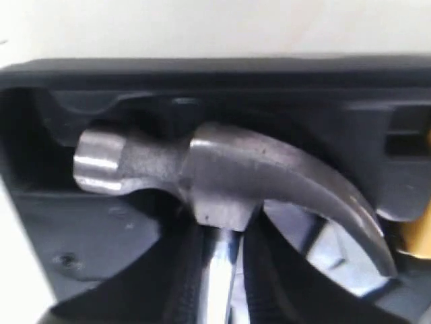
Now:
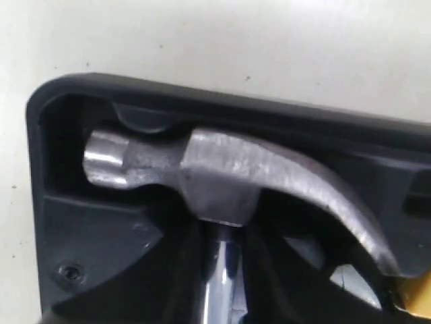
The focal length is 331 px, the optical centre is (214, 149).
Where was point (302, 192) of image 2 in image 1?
moved
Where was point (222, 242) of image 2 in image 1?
moved
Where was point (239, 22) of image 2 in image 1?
out of view
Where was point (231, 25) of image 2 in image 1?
out of view
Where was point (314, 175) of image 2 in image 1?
moved
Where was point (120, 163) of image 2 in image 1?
moved
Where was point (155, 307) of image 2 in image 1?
on the gripper
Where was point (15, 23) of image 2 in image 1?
out of view
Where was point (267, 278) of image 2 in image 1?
on the gripper
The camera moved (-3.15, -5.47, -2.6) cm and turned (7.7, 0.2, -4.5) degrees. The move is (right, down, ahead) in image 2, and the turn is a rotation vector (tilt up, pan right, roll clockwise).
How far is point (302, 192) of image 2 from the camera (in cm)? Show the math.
In image 1: it moved, so can't triangulate
Depth ≈ 9.6 cm
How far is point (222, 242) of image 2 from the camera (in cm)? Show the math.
In image 1: it moved, so can't triangulate
Depth ≈ 10.3 cm
